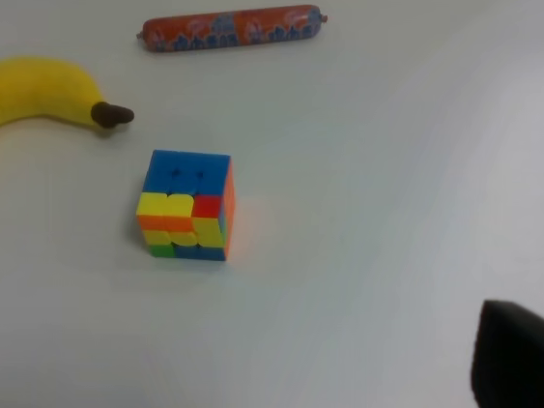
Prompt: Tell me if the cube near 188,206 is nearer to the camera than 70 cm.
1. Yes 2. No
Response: 1.

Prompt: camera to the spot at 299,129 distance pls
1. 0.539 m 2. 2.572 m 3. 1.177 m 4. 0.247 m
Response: 1.

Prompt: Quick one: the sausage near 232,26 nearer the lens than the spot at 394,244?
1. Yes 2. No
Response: 2.

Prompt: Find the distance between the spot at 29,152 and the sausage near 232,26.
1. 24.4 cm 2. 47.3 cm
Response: 1.

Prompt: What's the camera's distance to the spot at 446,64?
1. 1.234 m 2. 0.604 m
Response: 2.

